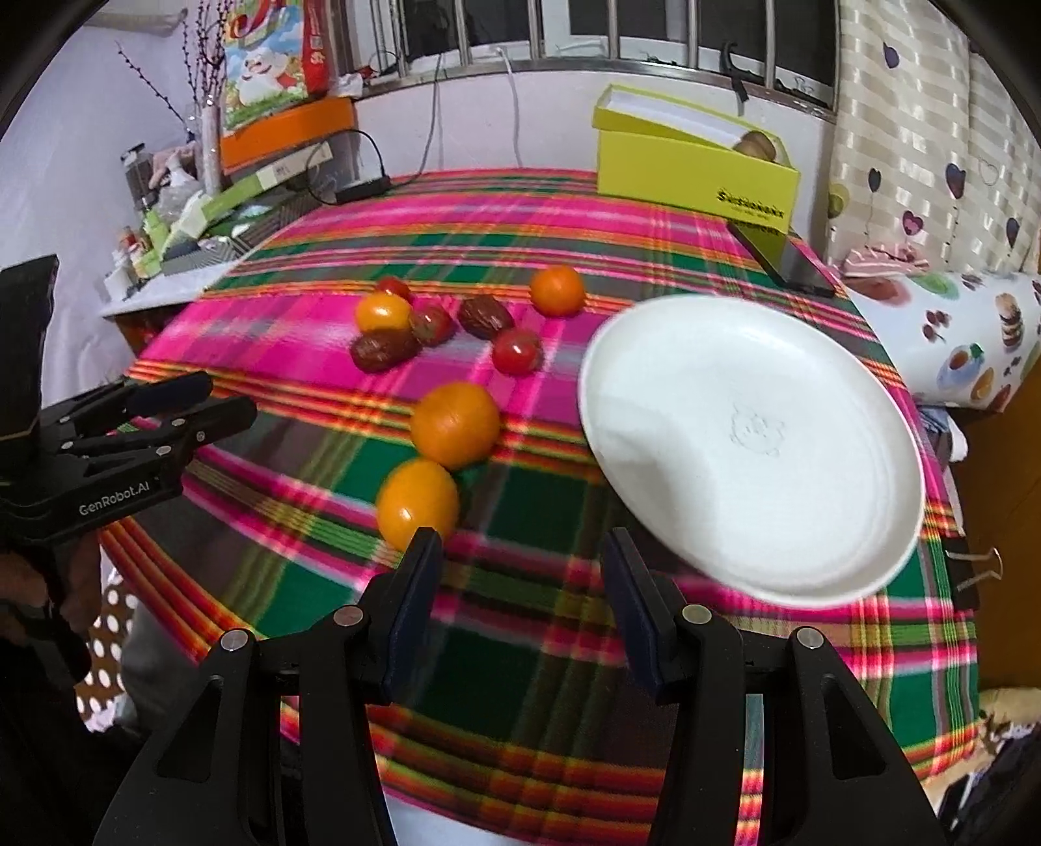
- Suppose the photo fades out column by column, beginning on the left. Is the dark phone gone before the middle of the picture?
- no
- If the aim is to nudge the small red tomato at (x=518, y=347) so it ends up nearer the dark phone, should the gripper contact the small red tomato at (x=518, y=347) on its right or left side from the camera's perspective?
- left
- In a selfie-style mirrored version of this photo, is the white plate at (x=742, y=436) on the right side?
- no
